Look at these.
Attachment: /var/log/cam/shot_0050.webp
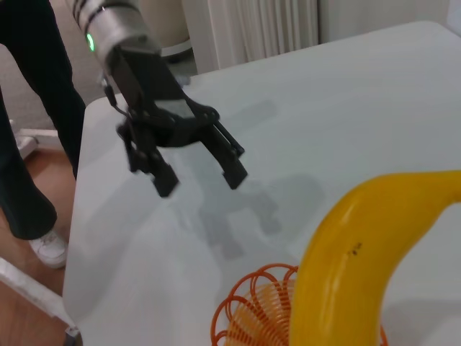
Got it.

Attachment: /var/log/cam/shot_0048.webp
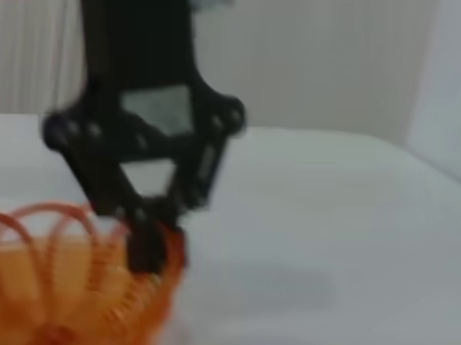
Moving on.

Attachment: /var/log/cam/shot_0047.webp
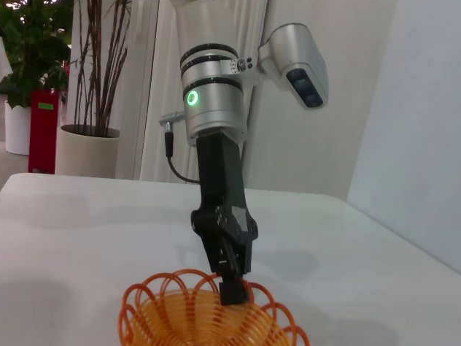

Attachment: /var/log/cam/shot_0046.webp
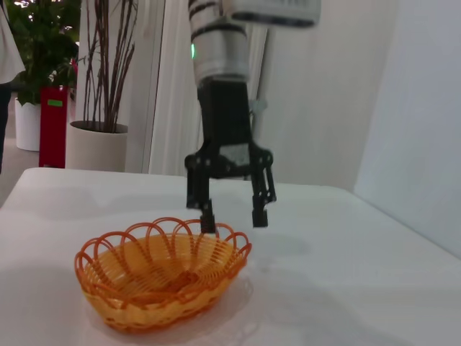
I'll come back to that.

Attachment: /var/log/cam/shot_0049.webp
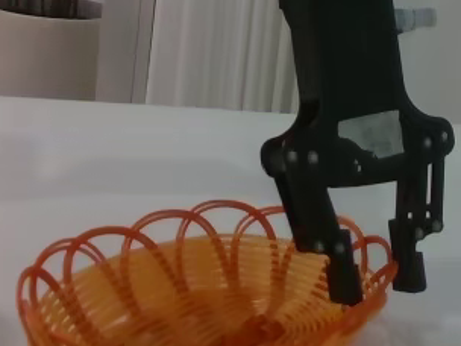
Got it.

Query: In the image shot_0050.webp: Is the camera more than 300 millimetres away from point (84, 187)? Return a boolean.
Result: true
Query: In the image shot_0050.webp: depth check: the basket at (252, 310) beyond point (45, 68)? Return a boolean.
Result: false
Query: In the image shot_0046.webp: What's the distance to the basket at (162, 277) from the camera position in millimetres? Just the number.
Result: 417
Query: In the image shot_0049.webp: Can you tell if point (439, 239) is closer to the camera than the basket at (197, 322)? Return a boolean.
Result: false
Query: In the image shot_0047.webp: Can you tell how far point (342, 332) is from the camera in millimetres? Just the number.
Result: 414
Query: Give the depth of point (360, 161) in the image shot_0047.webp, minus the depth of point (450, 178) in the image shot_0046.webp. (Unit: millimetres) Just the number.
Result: 218
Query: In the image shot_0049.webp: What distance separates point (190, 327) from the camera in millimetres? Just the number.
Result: 434
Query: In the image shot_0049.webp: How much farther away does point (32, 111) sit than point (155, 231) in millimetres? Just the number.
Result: 215
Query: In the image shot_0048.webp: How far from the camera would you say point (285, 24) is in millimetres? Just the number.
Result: 1327
